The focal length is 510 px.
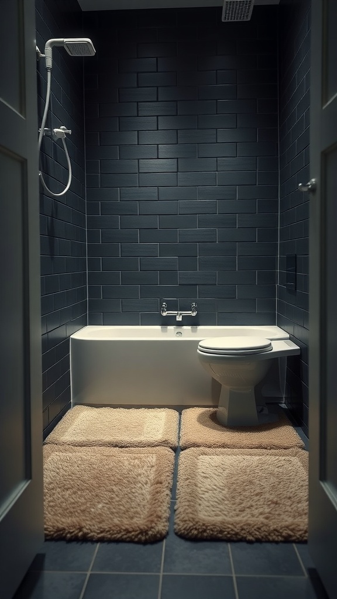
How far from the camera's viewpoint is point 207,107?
415cm

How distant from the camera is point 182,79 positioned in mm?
4148

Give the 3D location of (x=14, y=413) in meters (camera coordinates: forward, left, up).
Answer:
(1.60, 0.49, -0.36)

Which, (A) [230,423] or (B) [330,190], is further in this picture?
(A) [230,423]

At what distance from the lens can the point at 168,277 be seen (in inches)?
167

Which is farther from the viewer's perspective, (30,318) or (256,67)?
(256,67)

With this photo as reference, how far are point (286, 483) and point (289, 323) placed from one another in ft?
4.86

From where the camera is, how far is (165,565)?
184 centimetres

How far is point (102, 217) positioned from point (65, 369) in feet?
4.51

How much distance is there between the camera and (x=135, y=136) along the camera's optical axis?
419 cm

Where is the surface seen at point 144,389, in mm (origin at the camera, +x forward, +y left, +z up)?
(3727, 175, -662)

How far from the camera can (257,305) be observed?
4207 millimetres

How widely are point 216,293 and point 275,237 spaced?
0.67 meters

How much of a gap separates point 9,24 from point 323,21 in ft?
3.21

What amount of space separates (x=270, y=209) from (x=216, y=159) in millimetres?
604

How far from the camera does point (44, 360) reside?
9.91ft

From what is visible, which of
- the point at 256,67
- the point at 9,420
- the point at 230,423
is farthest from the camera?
the point at 256,67

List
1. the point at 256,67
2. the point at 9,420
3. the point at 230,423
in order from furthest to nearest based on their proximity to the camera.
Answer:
1. the point at 256,67
2. the point at 230,423
3. the point at 9,420

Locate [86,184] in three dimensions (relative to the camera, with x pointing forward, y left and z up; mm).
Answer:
(4250, 691, 967)

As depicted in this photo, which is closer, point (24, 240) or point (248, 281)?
point (24, 240)

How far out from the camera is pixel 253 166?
415 cm

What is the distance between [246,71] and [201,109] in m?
0.47

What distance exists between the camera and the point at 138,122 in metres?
4.18
